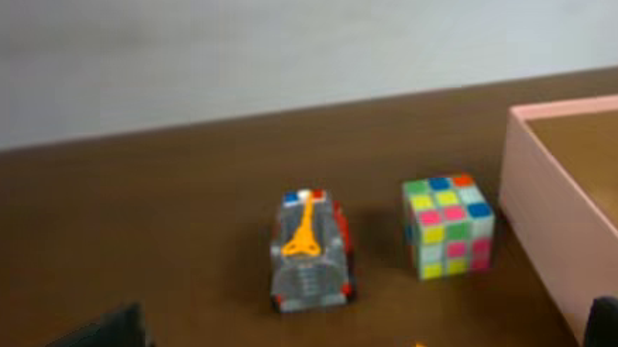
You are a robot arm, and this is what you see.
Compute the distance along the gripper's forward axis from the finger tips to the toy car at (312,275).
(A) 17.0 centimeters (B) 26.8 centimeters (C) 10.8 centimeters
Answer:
A
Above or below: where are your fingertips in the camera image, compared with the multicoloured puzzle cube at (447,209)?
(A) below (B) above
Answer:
A
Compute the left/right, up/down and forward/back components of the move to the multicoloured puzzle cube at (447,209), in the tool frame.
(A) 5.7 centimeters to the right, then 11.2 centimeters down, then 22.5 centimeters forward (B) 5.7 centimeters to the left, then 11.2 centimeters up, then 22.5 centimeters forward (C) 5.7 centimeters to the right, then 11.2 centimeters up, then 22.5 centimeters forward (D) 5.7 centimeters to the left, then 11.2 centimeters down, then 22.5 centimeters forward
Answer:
A
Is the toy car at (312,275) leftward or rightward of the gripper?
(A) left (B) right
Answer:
A
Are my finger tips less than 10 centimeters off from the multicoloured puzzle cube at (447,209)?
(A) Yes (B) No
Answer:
B
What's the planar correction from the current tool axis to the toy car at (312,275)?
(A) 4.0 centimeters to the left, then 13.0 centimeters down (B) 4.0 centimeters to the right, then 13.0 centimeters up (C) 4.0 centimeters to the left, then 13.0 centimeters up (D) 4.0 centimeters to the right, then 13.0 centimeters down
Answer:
A
